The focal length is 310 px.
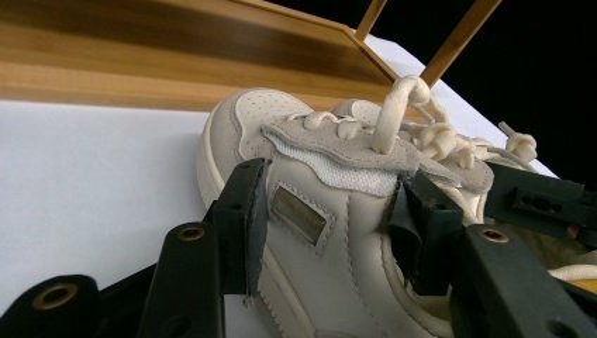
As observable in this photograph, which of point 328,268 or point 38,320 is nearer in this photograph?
point 38,320

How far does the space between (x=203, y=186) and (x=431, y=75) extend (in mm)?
318

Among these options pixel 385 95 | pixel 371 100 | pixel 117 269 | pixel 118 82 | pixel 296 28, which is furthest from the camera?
pixel 296 28

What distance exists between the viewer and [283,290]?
92mm

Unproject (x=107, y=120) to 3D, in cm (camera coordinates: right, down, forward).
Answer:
(-10.7, -2.7, 17.0)

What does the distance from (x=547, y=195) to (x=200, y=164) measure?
136 mm

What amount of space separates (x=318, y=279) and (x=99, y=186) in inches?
4.56

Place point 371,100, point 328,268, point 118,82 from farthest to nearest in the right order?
point 371,100
point 118,82
point 328,268

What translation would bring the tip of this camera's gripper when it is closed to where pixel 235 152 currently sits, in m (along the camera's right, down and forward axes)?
(-0.034, -0.014, 0.005)

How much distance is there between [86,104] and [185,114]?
54 mm

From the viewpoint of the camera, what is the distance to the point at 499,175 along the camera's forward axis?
12.3 cm

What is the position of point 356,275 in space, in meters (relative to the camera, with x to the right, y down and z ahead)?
(0.015, 0.028, 0.079)

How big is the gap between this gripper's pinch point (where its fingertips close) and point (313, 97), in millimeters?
170

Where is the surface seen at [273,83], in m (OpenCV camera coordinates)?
(-0.021, -0.074, 0.264)

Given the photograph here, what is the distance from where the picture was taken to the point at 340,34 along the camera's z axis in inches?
17.50

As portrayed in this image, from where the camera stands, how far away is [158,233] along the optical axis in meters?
0.138

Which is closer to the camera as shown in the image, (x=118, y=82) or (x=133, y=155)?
(x=133, y=155)

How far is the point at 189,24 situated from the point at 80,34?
3.76 inches

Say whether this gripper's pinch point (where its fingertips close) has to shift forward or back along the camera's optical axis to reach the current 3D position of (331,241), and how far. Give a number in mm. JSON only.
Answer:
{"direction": "back", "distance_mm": 29}

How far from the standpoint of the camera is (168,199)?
15.2 centimetres

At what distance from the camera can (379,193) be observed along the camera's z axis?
0.085m

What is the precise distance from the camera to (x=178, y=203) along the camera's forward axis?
0.500 feet

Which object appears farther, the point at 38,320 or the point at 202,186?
the point at 202,186

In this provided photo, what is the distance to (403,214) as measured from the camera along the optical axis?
8.0 centimetres

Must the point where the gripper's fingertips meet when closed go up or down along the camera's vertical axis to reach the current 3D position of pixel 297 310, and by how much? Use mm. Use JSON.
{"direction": "down", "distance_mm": 34}

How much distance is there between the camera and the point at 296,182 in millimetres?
93

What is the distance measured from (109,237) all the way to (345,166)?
0.106 metres
